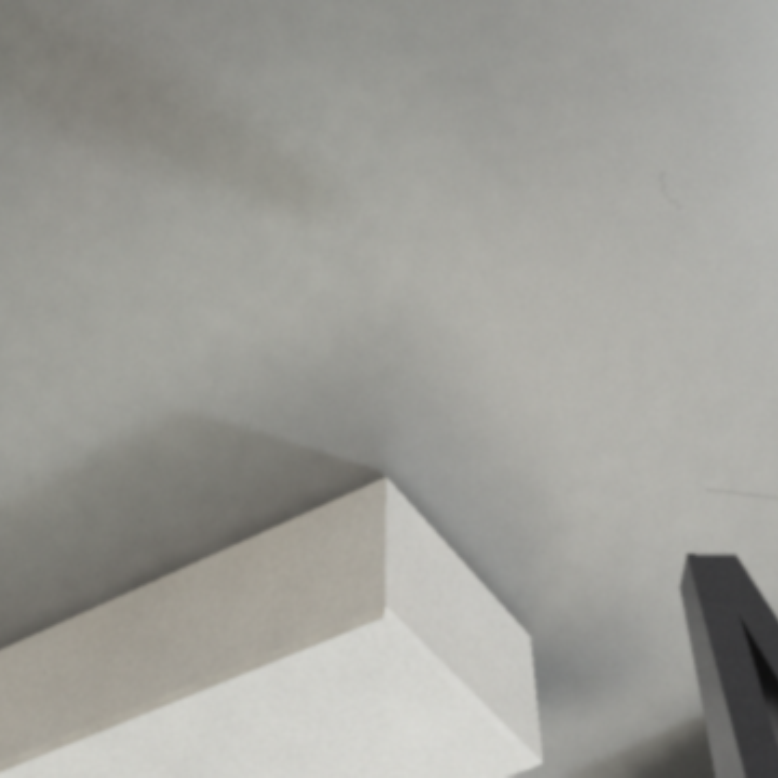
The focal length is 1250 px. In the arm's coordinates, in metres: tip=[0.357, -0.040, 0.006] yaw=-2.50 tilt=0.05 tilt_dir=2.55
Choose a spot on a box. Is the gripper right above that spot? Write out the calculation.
Box: at (247, 671)
Spot straight below the gripper: (310, 342)
Gap right in the image ~ -0.008 m
Gap up in the image ~ -0.029 m
Image right, in the arm's axes = (cos(yaw), sin(yaw)) = (cos(-2.50), sin(-2.50)) = (-0.801, -0.598)
Image up, in the arm's axes = (-sin(yaw), cos(yaw)) = (0.598, -0.801)
Move = gap right * image right + gap up * image up = -0.008 * (-0.801, -0.598) + (-0.029) * (0.598, -0.801) = (-0.011, 0.028) m
Target = tip + move = (0.357, -0.040) + (-0.011, 0.028) = (0.346, -0.012) m
Distance to move = sqrt((-0.011)**2 + 0.028**2) = 0.030 m
Lined up (within 0.02 m)? 0.030 >= 0.02, so no
